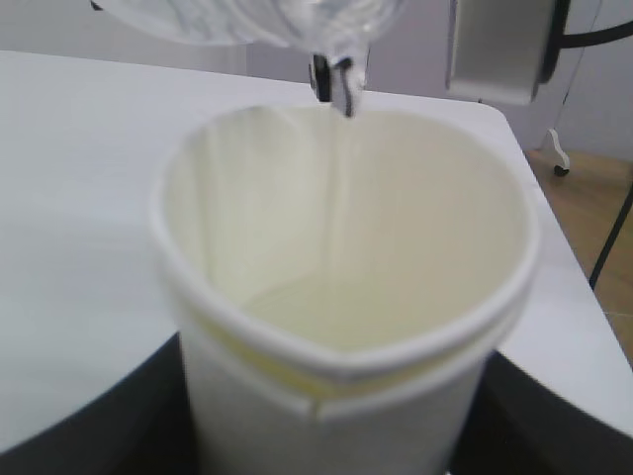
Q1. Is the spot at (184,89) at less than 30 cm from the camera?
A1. No

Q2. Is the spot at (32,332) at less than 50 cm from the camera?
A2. Yes

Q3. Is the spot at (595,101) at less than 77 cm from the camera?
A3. No

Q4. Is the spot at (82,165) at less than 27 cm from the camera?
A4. No

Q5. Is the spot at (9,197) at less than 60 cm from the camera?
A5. Yes

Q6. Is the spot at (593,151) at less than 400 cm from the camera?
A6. Yes

